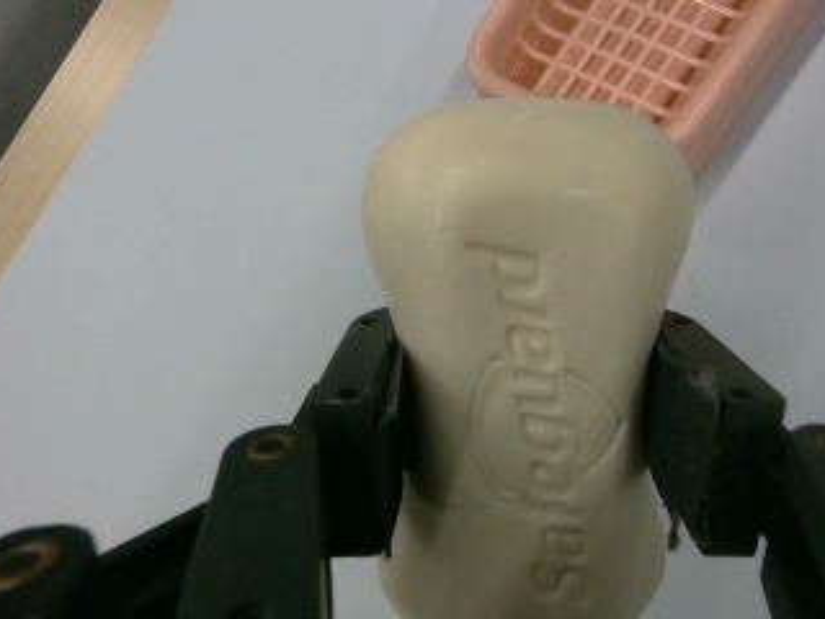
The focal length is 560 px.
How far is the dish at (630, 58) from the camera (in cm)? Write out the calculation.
Real span ≈ 9.3 cm
Edge pixels: (478, 87), (761, 87)
Span in the image = 761 - 478 = 283 px
Depth = focal length * real span / span in the image = 560 * 9.3 / 283 = 18.4 cm
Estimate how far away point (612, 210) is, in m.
0.07
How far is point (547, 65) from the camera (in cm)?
20.5
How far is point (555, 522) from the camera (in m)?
0.08
